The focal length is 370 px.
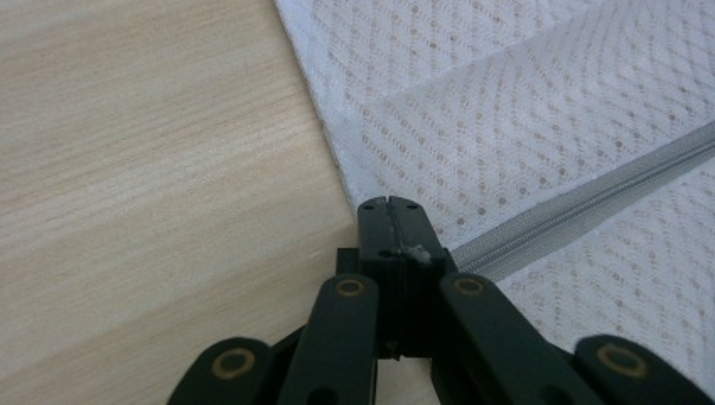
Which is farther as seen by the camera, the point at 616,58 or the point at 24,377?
the point at 616,58

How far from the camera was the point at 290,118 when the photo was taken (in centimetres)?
11.5

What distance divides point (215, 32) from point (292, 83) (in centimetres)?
2.9

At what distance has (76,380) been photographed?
0.096 metres

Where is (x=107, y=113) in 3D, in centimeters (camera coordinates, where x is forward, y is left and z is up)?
(10.6, 7.3, 2.6)

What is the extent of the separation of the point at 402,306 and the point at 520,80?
4.12 inches

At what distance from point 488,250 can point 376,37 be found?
0.267 ft

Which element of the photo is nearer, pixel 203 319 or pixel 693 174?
pixel 203 319

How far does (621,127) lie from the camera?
14.2 centimetres

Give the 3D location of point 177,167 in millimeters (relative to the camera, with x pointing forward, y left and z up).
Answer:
(106, 52, 10)

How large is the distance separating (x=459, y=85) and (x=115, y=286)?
125mm

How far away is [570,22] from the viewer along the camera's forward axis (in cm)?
14.6

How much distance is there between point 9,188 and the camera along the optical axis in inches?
3.89

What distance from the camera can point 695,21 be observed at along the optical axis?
155 mm

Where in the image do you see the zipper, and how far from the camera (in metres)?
[589, 191], 0.134 metres

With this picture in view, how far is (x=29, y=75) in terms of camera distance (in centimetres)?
10.4

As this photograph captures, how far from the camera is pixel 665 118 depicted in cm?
14.7
